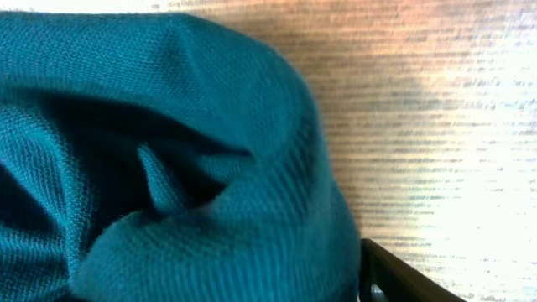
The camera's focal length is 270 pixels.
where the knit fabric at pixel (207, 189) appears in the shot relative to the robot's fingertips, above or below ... above
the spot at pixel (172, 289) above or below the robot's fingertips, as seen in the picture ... below
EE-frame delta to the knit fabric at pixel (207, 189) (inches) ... 0.7 to the left, 1.0 up, 0.1 back
